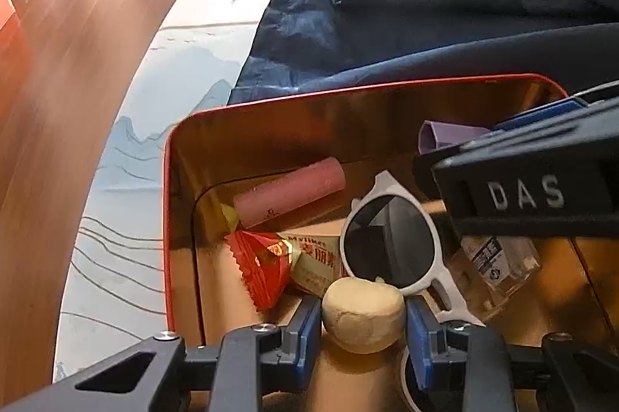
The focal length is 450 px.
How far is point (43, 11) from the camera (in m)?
1.532
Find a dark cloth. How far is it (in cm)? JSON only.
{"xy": [365, 7], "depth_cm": 30.7}
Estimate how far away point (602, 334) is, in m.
0.186
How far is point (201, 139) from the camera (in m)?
0.178
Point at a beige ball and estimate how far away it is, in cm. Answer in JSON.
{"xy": [362, 315], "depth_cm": 15.2}
